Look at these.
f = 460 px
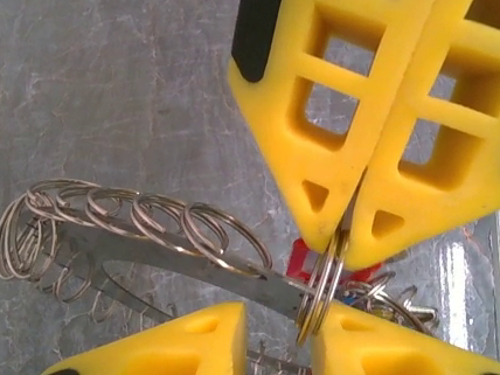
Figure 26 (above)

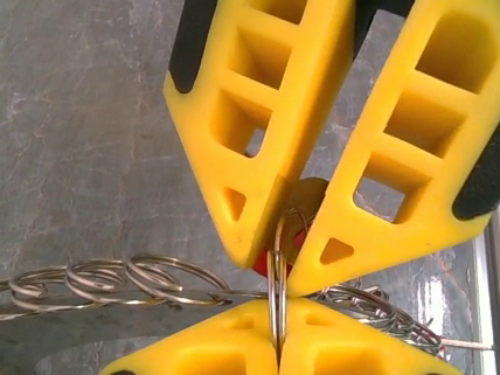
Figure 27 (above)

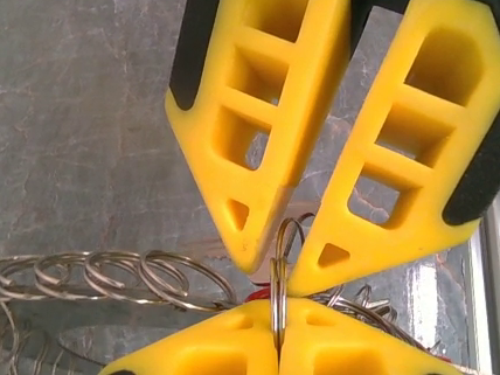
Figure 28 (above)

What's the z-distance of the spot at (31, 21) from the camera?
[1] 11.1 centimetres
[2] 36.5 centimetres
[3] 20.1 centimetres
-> 2
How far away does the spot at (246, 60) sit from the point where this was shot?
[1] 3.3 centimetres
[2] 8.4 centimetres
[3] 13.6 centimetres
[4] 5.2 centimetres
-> 2
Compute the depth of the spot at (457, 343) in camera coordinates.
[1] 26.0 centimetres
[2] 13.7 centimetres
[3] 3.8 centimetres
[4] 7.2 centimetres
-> 1
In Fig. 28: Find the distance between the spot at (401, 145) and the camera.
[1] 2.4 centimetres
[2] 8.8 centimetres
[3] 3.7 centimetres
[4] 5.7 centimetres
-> 2
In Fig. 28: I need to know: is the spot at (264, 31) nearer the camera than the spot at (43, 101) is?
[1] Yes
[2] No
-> 1
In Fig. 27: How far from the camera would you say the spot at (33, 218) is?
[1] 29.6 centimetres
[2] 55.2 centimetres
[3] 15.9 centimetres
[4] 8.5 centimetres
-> 1
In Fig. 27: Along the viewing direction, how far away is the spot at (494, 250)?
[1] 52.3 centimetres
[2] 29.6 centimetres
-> 2
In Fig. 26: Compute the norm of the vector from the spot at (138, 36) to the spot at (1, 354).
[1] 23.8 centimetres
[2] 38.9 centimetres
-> 1
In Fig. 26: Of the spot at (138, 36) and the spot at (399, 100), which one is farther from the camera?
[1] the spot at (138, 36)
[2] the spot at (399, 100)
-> 1
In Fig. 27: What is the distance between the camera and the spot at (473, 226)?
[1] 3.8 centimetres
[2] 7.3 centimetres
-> 2
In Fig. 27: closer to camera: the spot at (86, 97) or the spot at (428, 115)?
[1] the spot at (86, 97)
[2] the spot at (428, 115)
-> 2
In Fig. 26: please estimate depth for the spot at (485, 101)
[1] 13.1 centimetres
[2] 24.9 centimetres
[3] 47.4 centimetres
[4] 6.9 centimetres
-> 4
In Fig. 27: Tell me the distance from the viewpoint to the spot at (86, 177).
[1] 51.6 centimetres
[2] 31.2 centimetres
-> 2
